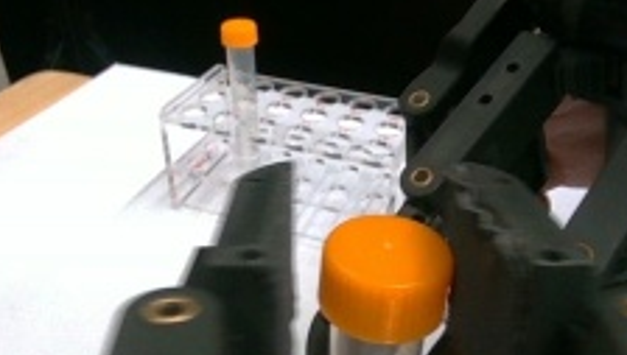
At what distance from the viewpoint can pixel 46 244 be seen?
0.382 m

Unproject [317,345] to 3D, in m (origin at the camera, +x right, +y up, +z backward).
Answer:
(0.001, -0.034, -0.123)

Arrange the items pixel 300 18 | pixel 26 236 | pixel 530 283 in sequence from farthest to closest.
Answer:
1. pixel 300 18
2. pixel 26 236
3. pixel 530 283

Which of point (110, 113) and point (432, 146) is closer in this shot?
point (432, 146)

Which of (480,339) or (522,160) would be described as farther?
(522,160)

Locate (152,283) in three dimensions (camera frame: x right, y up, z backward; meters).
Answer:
(-0.095, -0.063, -0.355)

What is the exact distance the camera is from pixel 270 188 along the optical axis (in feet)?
0.324

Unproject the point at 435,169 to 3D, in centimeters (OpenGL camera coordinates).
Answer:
(2.8, 0.2, -14.1)

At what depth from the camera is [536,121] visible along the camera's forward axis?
0.157 m

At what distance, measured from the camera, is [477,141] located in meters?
0.143

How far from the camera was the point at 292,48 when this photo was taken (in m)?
1.124

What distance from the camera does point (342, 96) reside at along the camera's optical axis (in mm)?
413

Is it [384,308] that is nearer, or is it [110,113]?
[384,308]

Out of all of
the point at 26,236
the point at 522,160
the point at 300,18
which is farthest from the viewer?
the point at 300,18

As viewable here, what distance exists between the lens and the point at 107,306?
340 millimetres

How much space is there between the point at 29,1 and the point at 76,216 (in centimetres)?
119.7

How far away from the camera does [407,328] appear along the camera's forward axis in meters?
0.093

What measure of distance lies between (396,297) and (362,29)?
0.975 m

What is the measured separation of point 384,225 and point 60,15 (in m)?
1.504

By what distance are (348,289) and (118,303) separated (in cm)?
27.9

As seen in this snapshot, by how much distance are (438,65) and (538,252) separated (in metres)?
0.093

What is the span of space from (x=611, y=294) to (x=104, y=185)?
410mm

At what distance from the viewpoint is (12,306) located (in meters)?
0.338
